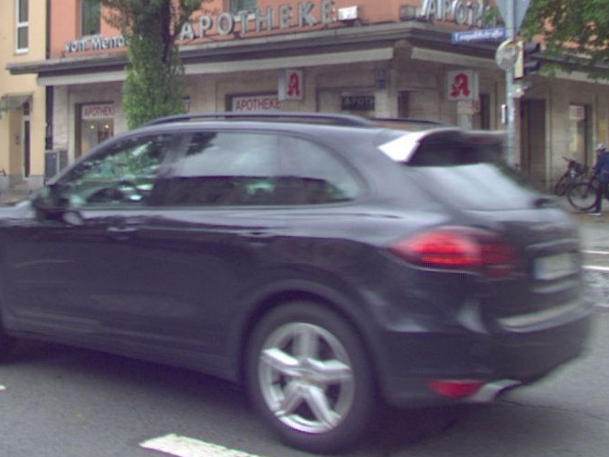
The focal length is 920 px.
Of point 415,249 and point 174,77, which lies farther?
point 174,77

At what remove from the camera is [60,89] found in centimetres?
2977

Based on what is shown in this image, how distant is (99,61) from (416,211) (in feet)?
75.3

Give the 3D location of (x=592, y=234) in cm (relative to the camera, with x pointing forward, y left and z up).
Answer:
(398, -117, -1)

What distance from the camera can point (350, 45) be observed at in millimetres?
21483

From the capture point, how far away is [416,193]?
15.8ft

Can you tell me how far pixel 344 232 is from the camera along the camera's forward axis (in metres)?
4.39

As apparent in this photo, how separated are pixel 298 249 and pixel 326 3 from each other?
17.7 meters

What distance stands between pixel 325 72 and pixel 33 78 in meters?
12.2

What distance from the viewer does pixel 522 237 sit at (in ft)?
13.3

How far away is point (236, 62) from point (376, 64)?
3620mm

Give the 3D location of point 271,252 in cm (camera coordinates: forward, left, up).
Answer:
(484, 18, -12)

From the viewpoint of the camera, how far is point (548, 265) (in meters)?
3.94

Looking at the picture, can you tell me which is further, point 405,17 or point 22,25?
point 22,25

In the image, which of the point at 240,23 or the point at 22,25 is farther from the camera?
the point at 22,25

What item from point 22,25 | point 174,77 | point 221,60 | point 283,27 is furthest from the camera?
point 22,25

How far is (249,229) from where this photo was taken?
15.8 ft

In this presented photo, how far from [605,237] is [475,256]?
0.52m

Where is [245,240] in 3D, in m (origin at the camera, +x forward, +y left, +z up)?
(4.86, 0.32, -0.06)

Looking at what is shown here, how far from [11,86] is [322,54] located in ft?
47.0

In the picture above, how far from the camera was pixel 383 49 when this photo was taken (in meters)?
21.0

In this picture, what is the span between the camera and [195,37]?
949 inches

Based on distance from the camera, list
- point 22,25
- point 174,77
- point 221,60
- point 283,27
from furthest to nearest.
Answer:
point 22,25
point 221,60
point 283,27
point 174,77
